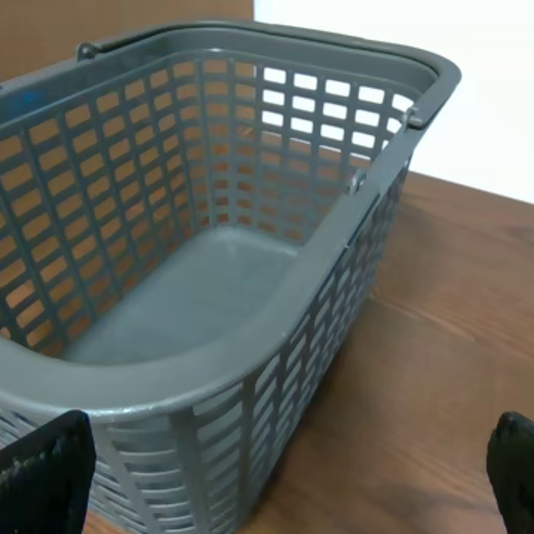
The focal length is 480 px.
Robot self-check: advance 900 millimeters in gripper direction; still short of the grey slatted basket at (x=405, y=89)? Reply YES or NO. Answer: NO
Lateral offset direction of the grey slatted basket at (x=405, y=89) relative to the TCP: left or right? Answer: right
